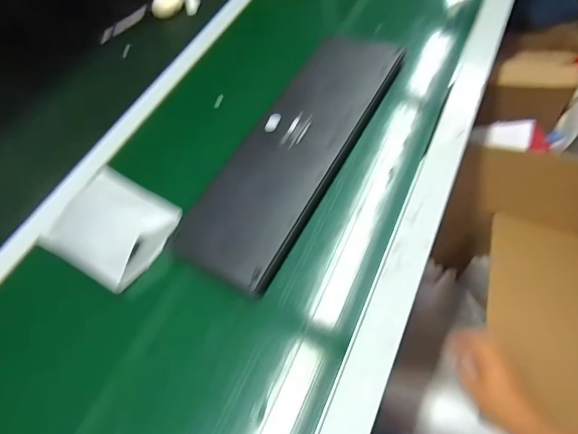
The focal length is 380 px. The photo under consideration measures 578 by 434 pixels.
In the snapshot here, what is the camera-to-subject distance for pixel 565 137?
71.3 centimetres

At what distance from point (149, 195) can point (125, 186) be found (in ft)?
0.128

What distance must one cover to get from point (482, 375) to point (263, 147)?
382 mm

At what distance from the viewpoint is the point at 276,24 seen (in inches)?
34.79

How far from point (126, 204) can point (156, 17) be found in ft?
1.339

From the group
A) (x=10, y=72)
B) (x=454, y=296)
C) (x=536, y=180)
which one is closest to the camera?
(x=10, y=72)

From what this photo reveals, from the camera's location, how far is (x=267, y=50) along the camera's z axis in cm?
89.5

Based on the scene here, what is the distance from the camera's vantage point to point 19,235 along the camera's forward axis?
1.573 feet

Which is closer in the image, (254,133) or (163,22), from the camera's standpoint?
(254,133)

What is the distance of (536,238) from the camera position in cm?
70.0

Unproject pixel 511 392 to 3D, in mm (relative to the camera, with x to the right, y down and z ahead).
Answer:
(243, 191, 417)

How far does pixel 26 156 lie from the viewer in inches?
24.76

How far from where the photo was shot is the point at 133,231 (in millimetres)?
453

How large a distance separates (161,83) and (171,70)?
1.24 inches

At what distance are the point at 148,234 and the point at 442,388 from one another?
0.513 m

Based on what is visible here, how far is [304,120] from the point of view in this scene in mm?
523

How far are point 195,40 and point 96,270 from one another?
43.0 centimetres

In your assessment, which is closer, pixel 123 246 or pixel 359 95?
pixel 123 246

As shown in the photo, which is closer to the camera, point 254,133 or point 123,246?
point 123,246

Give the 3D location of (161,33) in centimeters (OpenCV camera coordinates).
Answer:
(-23.7, -34.0, 70.8)

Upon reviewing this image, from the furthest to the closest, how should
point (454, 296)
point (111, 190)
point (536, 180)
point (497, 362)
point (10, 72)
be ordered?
point (454, 296)
point (536, 180)
point (10, 72)
point (111, 190)
point (497, 362)

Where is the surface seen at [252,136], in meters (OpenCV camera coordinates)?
(-0.048, -0.107, 0.511)

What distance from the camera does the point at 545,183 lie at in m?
0.662
